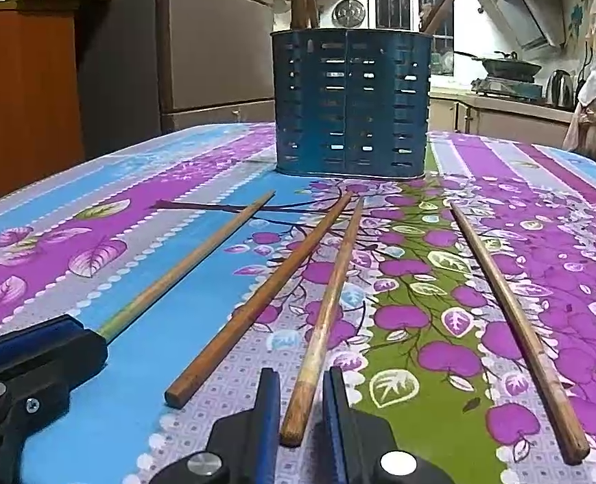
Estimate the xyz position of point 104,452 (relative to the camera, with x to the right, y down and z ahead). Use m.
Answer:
(-0.058, 0.061, 0.104)

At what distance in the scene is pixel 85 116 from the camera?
1084 millimetres

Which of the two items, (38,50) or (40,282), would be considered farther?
(38,50)

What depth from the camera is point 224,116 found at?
1175 mm

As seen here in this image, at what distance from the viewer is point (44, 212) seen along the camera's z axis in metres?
0.336

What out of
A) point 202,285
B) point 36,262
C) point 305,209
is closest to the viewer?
point 202,285

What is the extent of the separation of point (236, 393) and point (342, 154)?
0.957 ft

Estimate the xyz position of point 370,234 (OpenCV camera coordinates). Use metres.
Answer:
(0.044, -0.005, 0.258)

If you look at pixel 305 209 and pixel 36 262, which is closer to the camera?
pixel 36 262

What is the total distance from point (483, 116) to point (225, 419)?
1.766 metres

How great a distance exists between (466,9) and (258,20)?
270.8cm

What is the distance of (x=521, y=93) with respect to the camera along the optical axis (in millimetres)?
1951

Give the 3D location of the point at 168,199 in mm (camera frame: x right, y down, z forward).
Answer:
(-110, -38, 346)

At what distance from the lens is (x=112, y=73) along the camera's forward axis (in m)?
1.004

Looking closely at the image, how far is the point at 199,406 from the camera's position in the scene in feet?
0.409

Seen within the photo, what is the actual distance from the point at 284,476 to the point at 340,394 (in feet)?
0.089

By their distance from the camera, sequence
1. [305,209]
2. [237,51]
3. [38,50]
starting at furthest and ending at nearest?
1. [237,51]
2. [38,50]
3. [305,209]

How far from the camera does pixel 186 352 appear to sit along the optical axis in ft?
0.496

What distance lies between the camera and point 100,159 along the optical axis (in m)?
0.568

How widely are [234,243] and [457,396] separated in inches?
6.35

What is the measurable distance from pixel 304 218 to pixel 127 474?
213 millimetres

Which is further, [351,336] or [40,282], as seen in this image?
[40,282]

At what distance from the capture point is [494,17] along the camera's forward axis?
2781 millimetres
